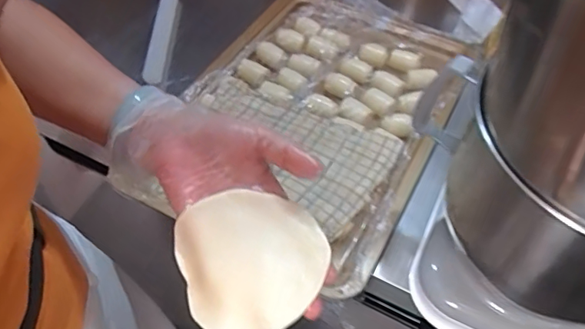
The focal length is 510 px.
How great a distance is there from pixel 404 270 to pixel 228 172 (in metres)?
0.300

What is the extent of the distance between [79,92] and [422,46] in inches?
22.15

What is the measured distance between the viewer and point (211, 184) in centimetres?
36.0

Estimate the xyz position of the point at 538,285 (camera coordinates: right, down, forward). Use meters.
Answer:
(0.193, 0.095, 0.388)

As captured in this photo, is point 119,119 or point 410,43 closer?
point 119,119

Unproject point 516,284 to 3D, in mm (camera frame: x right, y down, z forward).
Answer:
(185, 99, 409)

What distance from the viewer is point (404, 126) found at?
2.195 feet

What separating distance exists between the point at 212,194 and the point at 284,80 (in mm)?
405

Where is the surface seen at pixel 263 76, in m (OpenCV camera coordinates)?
(-0.043, -0.129, 0.746)

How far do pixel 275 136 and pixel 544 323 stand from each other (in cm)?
33.8

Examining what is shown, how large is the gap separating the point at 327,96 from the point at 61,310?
43.7 centimetres

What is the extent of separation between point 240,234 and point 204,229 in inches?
1.02

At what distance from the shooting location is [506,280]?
0.421 meters

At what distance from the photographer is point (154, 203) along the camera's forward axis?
0.603m

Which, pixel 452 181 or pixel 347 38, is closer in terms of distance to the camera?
pixel 452 181

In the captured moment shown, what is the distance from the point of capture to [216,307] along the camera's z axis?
33.0cm

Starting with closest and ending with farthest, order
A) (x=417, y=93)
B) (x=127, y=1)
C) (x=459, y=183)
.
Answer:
(x=459, y=183), (x=417, y=93), (x=127, y=1)

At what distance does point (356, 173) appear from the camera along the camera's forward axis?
61.7 cm

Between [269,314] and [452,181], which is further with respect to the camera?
[452,181]

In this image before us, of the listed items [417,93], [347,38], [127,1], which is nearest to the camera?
[417,93]

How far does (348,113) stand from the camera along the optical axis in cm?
68.6

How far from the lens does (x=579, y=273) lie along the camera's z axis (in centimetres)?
34.9

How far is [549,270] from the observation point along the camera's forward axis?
368 mm
